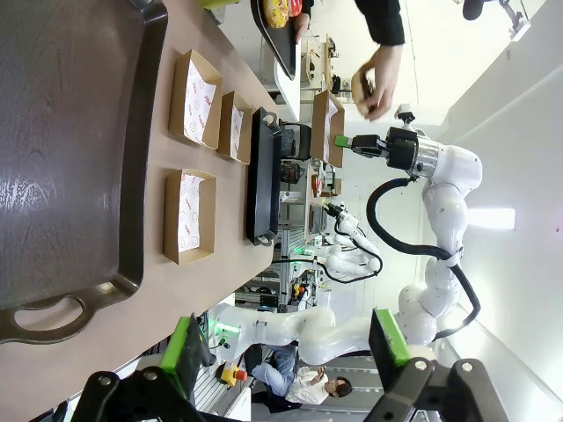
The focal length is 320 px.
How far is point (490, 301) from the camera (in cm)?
245.0
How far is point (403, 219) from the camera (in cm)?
464.5
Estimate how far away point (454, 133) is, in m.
3.703
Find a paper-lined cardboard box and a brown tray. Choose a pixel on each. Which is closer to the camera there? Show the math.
Paper-lined cardboard box: pixel (174, 254), depth ≈ 45.7 cm
Brown tray: pixel (81, 61), depth ≈ 25.8 cm
Compare the depths: 25.8 < 45.7
Answer: brown tray
